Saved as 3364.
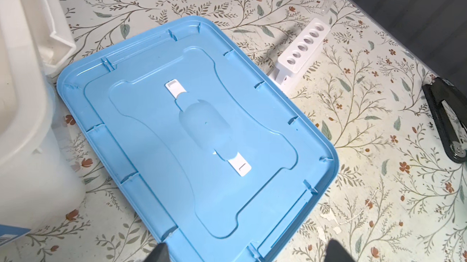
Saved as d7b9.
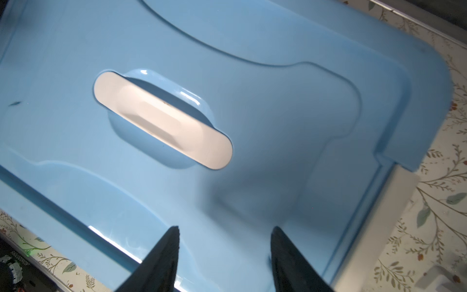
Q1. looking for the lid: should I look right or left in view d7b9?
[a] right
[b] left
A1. a

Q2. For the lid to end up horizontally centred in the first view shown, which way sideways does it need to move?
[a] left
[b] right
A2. b

